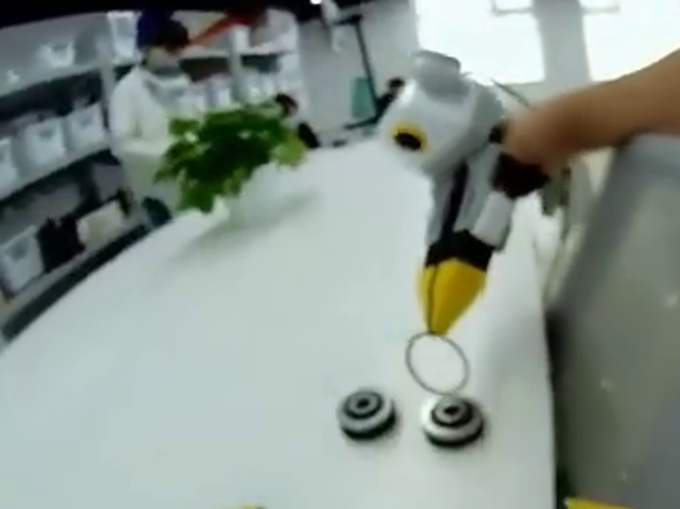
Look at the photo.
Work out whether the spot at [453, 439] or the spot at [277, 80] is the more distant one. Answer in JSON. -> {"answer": "spot at [277, 80]"}
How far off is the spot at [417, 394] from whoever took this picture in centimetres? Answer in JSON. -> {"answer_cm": 29.5}
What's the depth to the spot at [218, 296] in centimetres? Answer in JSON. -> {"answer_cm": 59.0}
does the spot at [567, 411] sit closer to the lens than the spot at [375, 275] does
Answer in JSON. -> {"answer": true}
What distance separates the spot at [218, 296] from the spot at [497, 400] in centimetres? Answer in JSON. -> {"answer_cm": 44.4}
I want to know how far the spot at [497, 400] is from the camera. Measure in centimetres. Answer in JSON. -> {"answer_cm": 26.5}
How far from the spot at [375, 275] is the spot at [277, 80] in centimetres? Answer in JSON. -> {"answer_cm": 408.9}
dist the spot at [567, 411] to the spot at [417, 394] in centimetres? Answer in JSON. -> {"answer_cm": 12.4}
